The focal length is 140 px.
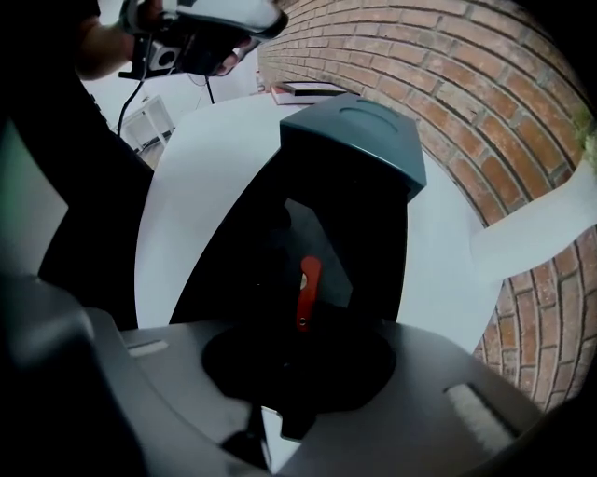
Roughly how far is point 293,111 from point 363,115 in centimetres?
22.4

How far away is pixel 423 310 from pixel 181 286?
0.266 metres

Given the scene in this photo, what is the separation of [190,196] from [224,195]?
5.1cm

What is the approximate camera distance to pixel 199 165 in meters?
0.181

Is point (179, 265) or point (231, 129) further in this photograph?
point (231, 129)

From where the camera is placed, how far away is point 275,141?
0.715ft

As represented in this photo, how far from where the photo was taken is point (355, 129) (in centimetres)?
12.2

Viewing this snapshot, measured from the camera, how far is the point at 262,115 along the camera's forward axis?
0.269 meters

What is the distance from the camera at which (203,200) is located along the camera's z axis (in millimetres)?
155

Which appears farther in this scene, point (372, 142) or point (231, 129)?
point (231, 129)

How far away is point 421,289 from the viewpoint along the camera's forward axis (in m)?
0.129

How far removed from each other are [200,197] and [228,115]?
29.0cm

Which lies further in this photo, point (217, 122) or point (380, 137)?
point (217, 122)

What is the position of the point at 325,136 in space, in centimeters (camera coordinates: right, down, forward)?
(2.1, -8.9, 11.1)

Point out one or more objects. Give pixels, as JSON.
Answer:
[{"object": "red utility knife", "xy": [306, 291]}]

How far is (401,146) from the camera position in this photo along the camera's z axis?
0.120 m

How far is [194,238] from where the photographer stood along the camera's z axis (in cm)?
13.6

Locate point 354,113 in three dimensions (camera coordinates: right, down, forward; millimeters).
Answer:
(70, -163, 147)
